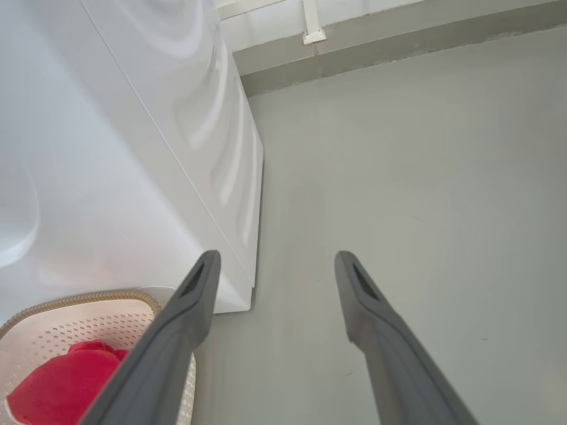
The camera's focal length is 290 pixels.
<question>How much extra distance from the camera does point column 145, row 77 have compared with point column 391, row 377?
(1) 25.2 centimetres (2) 12.5 centimetres (3) 17.7 centimetres (4) 35.8 centimetres</question>
<answer>(3)</answer>
<question>Which is farther from the spot the photo was taken from, point column 422, row 202 or point column 12, row 261?
(1) point column 12, row 261 (2) point column 422, row 202</question>
<answer>(2)</answer>
<question>Camera-to-point column 88, row 310 range?
(1) 354.6 centimetres (2) 38.2 centimetres (3) 80.3 centimetres (4) 168.8 centimetres</question>
<answer>(2)</answer>
<question>Length of the straight line joining point column 366, row 73 and point column 88, row 310?
(1) 85.3 centimetres (2) 166.9 centimetres</question>
<answer>(1)</answer>
<question>Estimate the distance from the camera to point column 366, row 73.
(1) 10.6 centimetres (2) 21.0 centimetres (3) 82.4 centimetres (4) 41.6 centimetres</question>
<answer>(3)</answer>
<question>Need depth of point column 178, row 94 from the camera.
(1) 29.6 centimetres (2) 13.7 centimetres (3) 2.9 centimetres (4) 6.3 centimetres</question>
<answer>(1)</answer>
